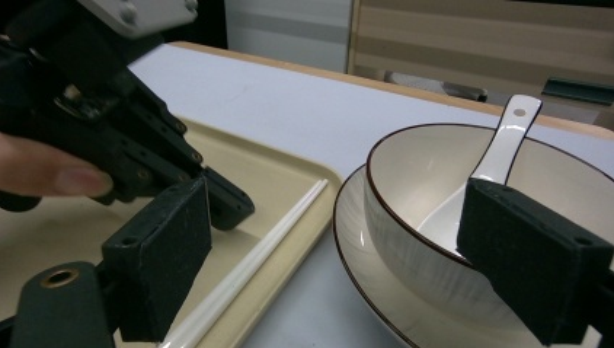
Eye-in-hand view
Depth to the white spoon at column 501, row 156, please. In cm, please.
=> Its depth is about 16.9 cm.
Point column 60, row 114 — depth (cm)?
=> Estimated at 13.6 cm.
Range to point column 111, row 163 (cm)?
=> 14.6 cm or so.
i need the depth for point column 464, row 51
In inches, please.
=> Depth: 47.8 in.
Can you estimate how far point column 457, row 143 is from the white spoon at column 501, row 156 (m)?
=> The distance is about 0.025 m.
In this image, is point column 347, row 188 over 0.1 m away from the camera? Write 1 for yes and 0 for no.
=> 1
